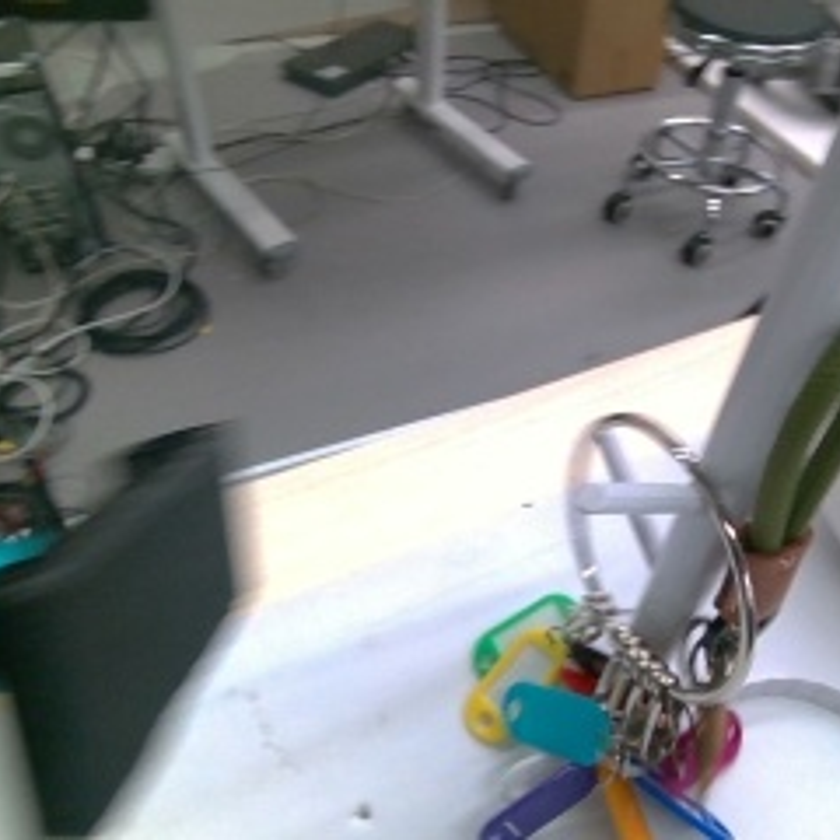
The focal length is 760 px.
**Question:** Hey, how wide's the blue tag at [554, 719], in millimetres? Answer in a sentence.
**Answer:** From the image, the width of the blue tag at [554, 719] is estimated at 22 mm.

